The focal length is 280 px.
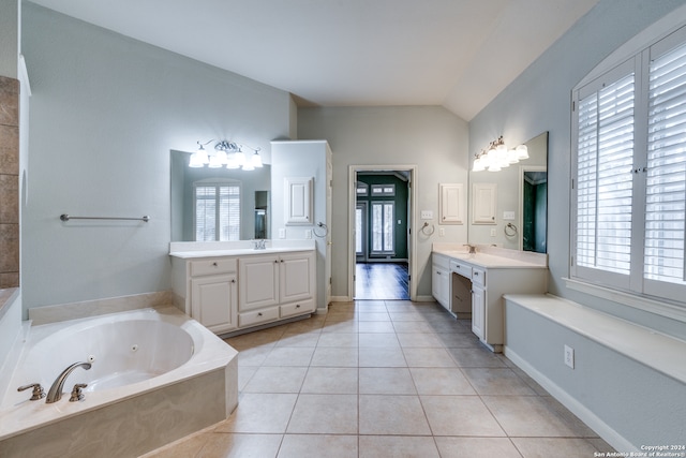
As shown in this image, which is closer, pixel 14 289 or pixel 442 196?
pixel 14 289

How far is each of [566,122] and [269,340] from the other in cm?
323

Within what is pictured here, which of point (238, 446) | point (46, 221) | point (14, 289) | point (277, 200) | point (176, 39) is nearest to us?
point (238, 446)

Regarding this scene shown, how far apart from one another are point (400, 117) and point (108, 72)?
3354mm

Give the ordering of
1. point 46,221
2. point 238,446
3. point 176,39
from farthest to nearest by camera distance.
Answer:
point 176,39, point 46,221, point 238,446

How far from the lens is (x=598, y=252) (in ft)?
6.11

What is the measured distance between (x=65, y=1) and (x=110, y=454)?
10.2 ft

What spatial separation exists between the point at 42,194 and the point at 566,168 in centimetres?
413

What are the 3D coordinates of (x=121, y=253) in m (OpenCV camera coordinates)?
(-2.00, 0.22, 2.49)

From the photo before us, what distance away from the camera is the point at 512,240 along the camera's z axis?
2951 mm

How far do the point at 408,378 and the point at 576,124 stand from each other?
7.48 ft

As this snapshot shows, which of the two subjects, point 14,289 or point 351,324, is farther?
point 351,324

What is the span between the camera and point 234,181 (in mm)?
3205

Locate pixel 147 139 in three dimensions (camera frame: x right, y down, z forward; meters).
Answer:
(-1.87, -0.85, 2.62)

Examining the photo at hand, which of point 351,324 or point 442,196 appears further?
point 442,196

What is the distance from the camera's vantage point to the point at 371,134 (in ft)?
13.4

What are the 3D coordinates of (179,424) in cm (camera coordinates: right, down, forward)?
(-86, 102, 144)

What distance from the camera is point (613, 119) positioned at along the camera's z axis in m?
1.74

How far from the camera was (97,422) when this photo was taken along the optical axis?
1.23 metres

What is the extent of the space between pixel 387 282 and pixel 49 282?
4681 mm

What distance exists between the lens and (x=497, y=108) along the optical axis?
327cm

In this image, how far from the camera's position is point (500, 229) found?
323 cm

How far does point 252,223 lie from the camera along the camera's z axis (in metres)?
3.30
